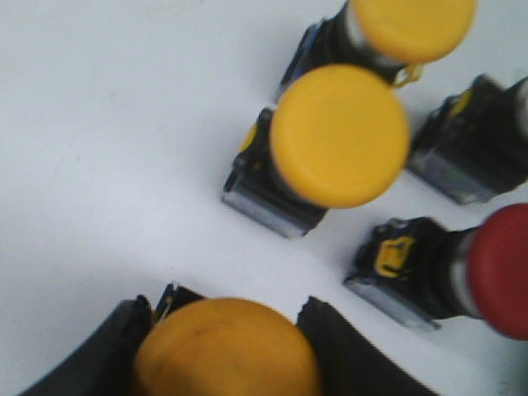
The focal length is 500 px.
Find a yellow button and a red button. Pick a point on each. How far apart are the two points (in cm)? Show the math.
Yellow button: pixel (339, 126), depth ~ 13.4 cm
Red button: pixel (509, 253), depth ~ 13.8 cm
Gap in the image plane ~ 5.8 cm
Depth gap = 13.8 - 13.4 = 0.4 cm
Total distance = sqrt(gap in the image plane**2 + depth gap**2) = sqrt(5.8**2 + 0.4**2) = 5.8 cm
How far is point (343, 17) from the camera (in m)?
0.155
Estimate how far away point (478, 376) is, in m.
0.215
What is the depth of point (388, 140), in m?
0.135
